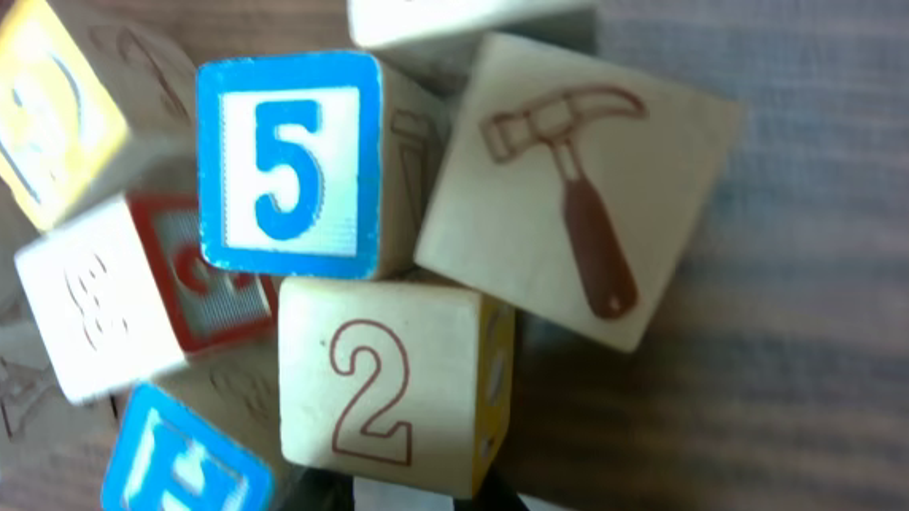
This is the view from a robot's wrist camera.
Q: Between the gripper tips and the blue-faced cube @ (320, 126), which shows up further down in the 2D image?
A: The gripper tips are further down in the 2D image.
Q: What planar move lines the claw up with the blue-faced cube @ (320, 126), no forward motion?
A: The in-plane displacement between the gripper axis and the blue-faced cube @ (320, 126) amounts to 0.5 inches to the left and 2.4 inches up.
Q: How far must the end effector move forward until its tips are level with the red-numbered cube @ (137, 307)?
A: Only counting the approach direction, the red-numbered cube @ (137, 307) is forward of the fingertip plane by 0.2 inches.
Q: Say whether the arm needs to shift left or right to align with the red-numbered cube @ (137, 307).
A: In this image, the red-numbered cube @ (137, 307) sits on the gripper's left.
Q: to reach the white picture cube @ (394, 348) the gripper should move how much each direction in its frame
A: The move that takes the tool tip to the white picture cube @ (394, 348), in its own frame, is 0.1 inches to the left, 1.3 inches up and 0.5 inches back.
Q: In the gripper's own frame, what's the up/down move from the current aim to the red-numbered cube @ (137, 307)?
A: To line the gripper up with the red-numbered cube @ (137, 307) in its own frame, it must move 1.2 inches up.
